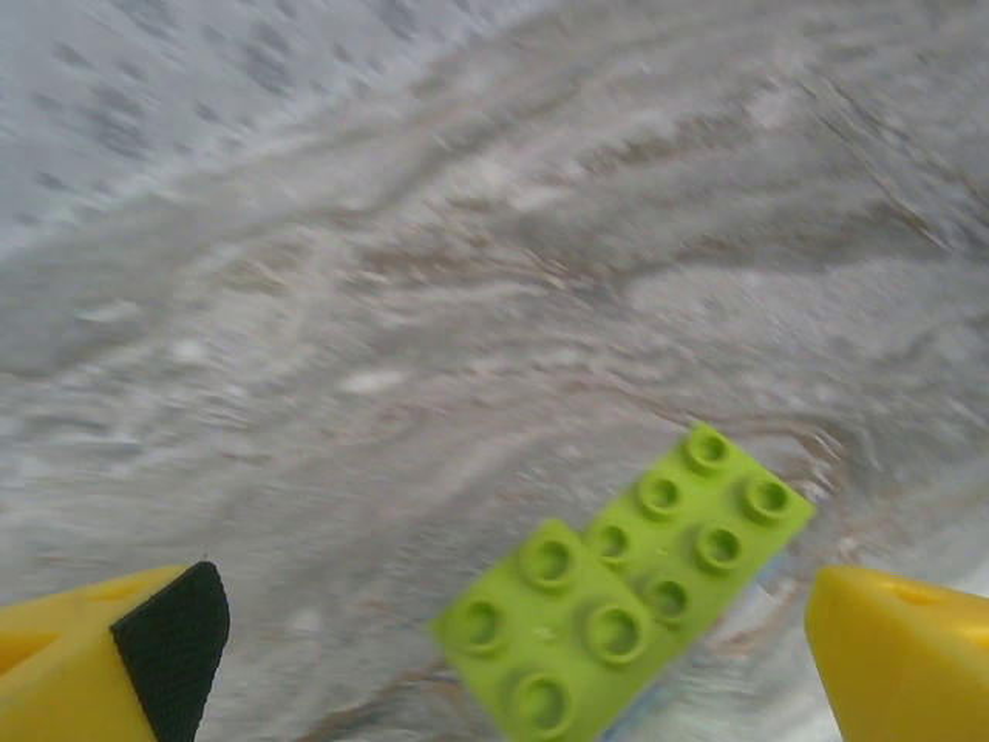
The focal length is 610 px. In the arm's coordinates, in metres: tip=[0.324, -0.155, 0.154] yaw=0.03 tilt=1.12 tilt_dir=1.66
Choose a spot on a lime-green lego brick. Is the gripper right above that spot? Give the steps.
Lime-green lego brick: at (547, 637)
Spot straight below the gripper: (520, 626)
Error right in the image ≈ 0.005 m
Error up in the image ≈ -0.002 m
Image right, in the arm's axes = (cos(yaw), sin(yaw)) = (cos(0.03), sin(0.03)) = (1.000, 0.030)
Image up, in the arm's axes = (-sin(yaw), cos(yaw)) = (-0.030, 1.000)
Move = error right · image right + error up · image up = 0.005 · (1.000, 0.030) + (-0.002) · (-0.030, 1.000) = (0.005, -0.002) m
New position = tip + move = (0.324, -0.155) + (0.005, -0.002) = (0.329, -0.157) m
Length of the move = √(0.005² + (-0.002)²) = 0.005 m
Lined up (within 0.02 m)? 0.005 < 0.02, so yes
